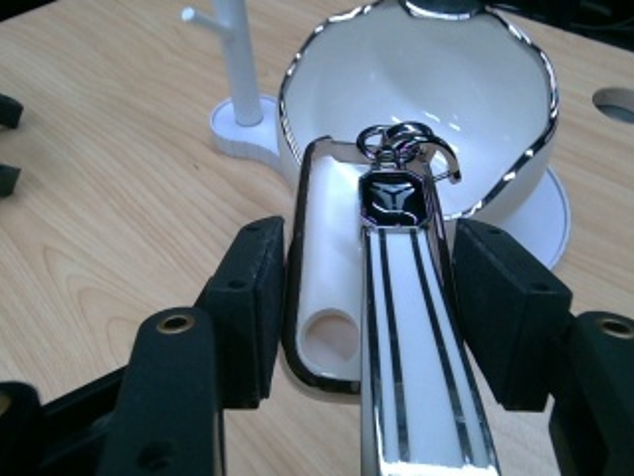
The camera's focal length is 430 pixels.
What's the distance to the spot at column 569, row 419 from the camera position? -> about 0.067 meters
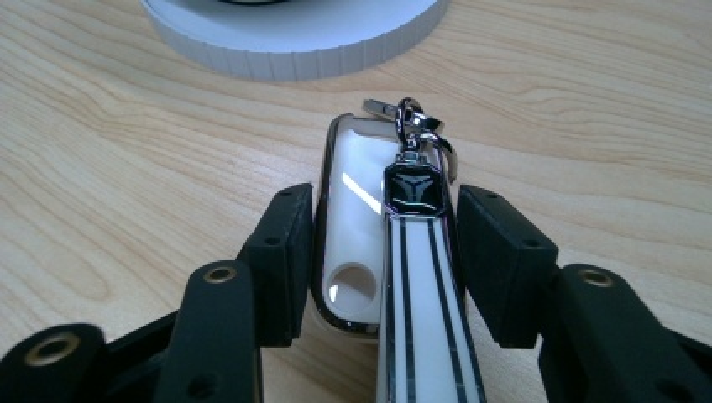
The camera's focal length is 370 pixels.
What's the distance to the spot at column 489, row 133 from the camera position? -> about 0.150 meters
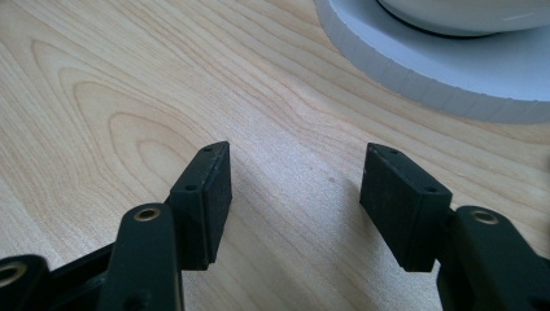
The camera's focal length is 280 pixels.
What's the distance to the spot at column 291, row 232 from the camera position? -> about 0.101 meters
